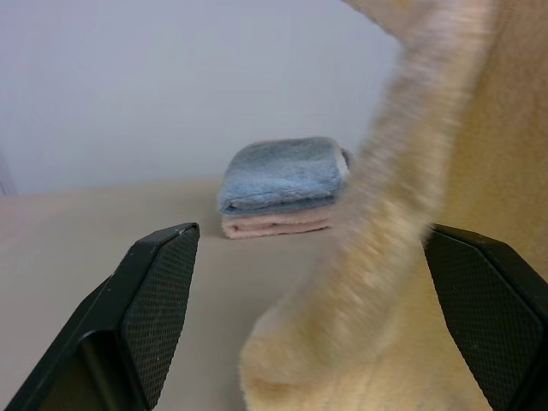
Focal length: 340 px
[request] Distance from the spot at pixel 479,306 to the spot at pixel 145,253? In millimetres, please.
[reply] 76 mm.
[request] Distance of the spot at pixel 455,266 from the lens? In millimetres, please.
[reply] 85 mm.
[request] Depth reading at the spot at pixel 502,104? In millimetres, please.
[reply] 85 mm.
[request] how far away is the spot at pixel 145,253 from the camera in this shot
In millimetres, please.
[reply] 74 mm.
